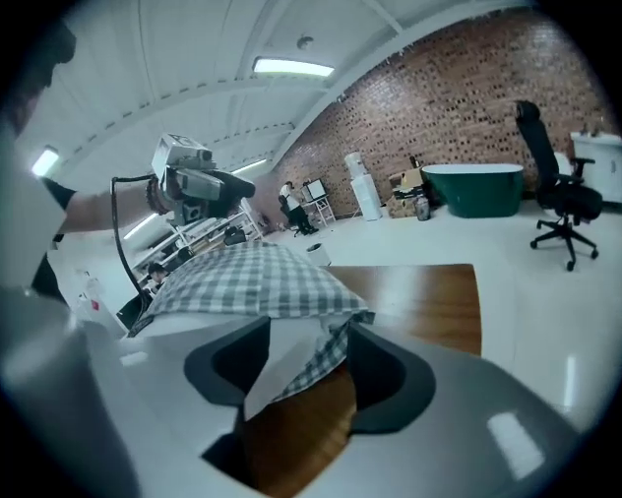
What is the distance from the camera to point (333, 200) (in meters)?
3.815

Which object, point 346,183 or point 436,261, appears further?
point 346,183

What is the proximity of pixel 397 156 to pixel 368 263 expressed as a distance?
195.9cm

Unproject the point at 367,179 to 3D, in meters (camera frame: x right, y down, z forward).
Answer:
(1.037, -1.265, 2.509)

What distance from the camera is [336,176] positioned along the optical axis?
331.7 centimetres

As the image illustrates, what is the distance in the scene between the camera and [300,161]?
12.751ft

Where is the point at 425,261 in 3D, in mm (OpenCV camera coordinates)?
(1076, 119, 1217)

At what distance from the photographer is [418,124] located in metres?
1.568

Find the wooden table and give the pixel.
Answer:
(426, 282)

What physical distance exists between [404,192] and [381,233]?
0.763 m

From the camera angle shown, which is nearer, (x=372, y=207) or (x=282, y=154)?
(x=372, y=207)

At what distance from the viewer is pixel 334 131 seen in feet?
8.753

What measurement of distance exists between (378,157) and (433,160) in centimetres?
96.8

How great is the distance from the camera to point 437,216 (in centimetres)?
176.2

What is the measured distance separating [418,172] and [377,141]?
1013 mm

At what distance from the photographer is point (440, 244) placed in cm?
128.2

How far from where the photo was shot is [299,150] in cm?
366.6

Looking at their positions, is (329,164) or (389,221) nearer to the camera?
(389,221)
